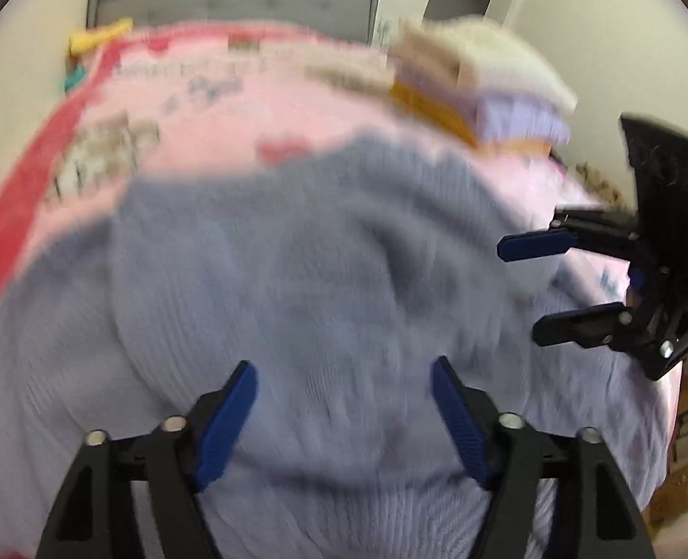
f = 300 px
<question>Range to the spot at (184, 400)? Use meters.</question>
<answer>0.121 meters.</answer>
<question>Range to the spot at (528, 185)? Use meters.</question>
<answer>0.457 meters.</answer>
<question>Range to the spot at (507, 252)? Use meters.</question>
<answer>0.169 meters.</answer>
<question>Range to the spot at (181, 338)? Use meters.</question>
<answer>0.135 meters.</answer>
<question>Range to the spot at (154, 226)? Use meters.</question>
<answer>0.166 meters.</answer>
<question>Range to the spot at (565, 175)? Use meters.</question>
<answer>0.612 meters.</answer>
